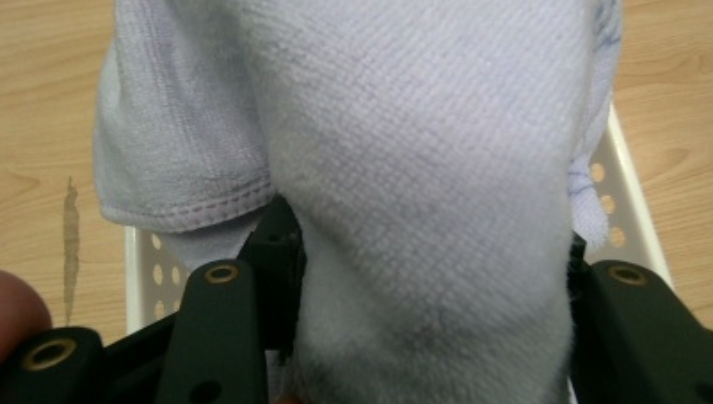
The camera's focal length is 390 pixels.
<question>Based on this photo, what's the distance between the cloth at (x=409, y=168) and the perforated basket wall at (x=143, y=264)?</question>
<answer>13.3cm.</answer>
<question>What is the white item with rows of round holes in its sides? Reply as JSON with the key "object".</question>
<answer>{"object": "basket"}</answer>
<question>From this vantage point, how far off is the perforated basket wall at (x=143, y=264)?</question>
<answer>15.3cm.</answer>
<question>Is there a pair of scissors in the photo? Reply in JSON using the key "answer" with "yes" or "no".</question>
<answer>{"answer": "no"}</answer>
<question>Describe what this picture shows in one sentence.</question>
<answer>A black gripper holds a pale lavender-grey towel over a white perforated basket on a light wood-grain surface.</answer>
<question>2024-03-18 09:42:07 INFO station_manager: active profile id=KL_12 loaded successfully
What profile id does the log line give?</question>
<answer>The profile id is KL_12.</answer>
